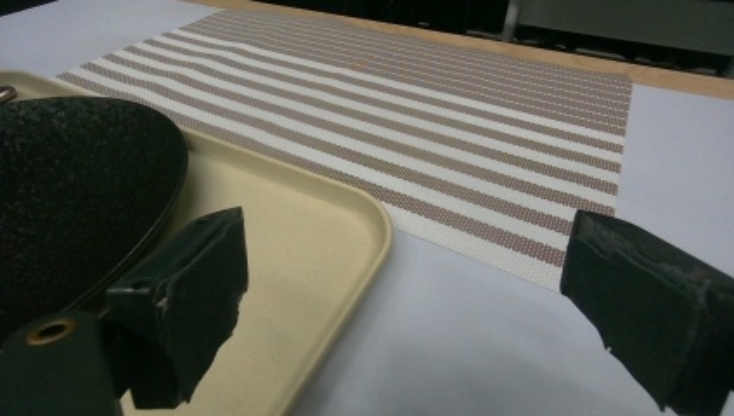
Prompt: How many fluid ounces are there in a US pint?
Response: There are 16 US fluid ounces in a US pint.

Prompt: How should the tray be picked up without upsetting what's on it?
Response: Grip the rim and keep it level.

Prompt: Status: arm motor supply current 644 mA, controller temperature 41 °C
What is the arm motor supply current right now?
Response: The arm motor supply current is 644 mA.

Prompt: Quick one: the white sheet located at [450, 345] nearer the lens than the brown-and-white striped placemat located at [416, 111]? True or false?
Response: True

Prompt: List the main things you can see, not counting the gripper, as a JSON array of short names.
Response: ["striped placemat", "cream tray", "dark round speckled object", "white table surface"]

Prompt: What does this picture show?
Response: A gripper with two dark fingers is over a pale surface, with a striped mat and a cream tray holding a dark, rounded, speckled item.

